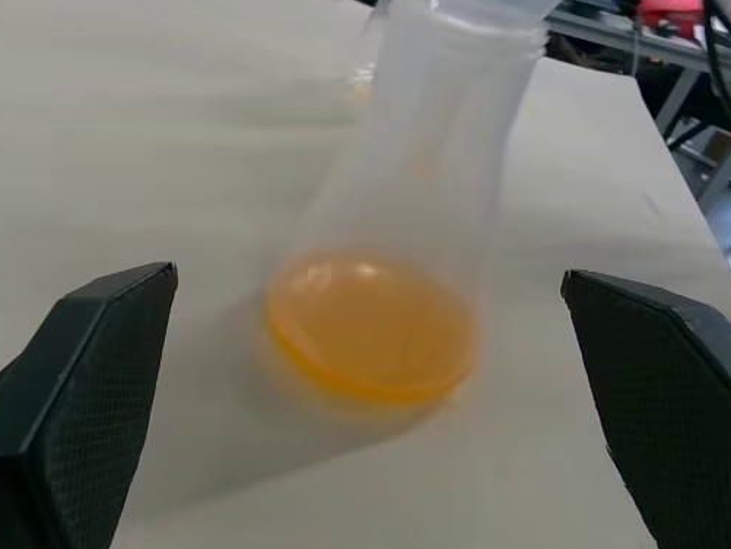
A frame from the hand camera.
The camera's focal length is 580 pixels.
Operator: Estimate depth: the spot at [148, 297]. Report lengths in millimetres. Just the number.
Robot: 85
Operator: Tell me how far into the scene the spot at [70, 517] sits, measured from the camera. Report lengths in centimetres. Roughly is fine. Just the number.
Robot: 6
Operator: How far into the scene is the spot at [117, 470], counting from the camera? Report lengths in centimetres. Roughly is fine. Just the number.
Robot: 7
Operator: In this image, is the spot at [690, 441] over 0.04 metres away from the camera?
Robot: Yes
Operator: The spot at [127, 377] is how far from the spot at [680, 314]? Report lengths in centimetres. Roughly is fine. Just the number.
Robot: 7
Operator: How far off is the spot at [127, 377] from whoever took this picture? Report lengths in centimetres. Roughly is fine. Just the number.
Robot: 8
